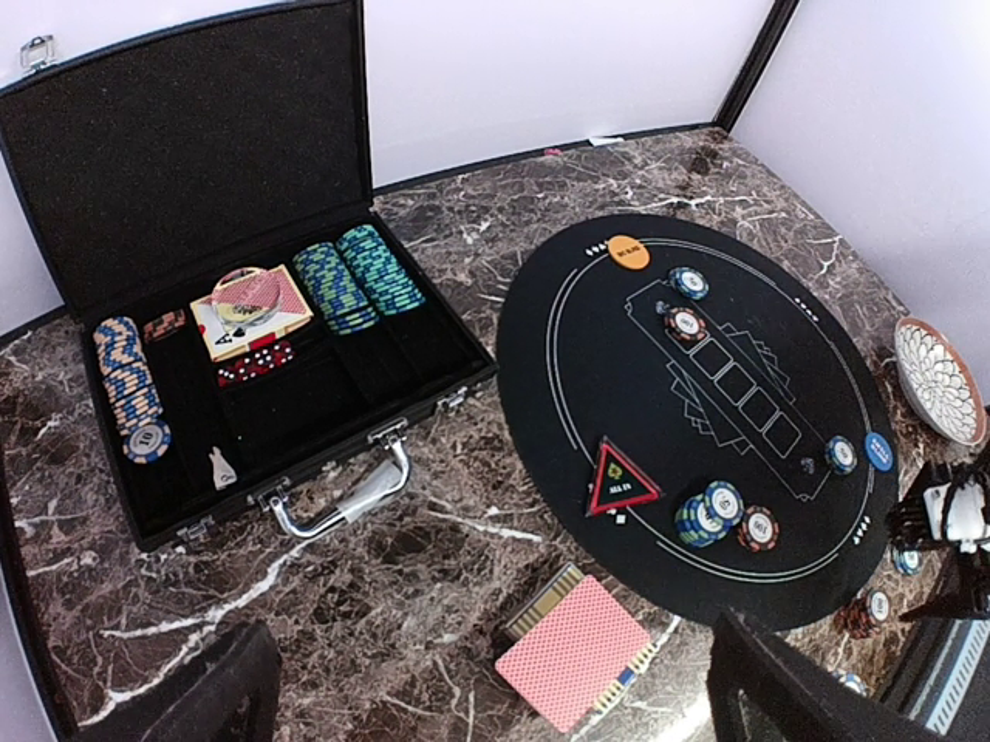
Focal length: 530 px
- Starting from the current fingertip position, how should the arm move in the gripper frame to reach the black case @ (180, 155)?
a. 237 millimeters right; 102 millimeters up; 316 millimeters forward
b. 237 millimeters left; 102 millimeters up; 316 millimeters forward
c. 237 millimeters right; 102 millimeters down; 316 millimeters forward
d. 237 millimeters left; 102 millimeters down; 316 millimeters forward
- b. 237 millimeters left; 102 millimeters up; 316 millimeters forward
- Along the approach vector, what's the offset from the TCP to the red triangle token?
a. 151 millimeters
b. 867 millimeters
c. 270 millimeters
d. 484 millimeters
- c. 270 millimeters
- Quick one: lateral offset from the jaws to the red triangle token?
a. 106 millimeters left
b. 106 millimeters right
- b. 106 millimeters right
